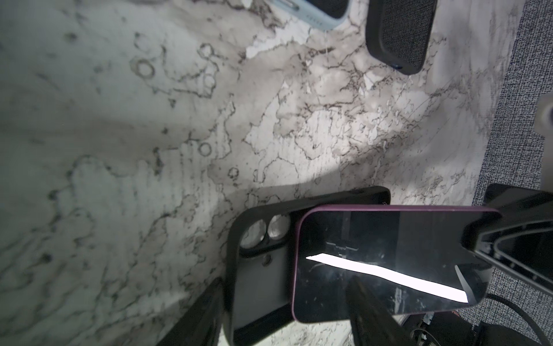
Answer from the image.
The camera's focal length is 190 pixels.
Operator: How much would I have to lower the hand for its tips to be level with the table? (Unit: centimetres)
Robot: 2.1
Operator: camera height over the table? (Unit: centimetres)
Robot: 8.4
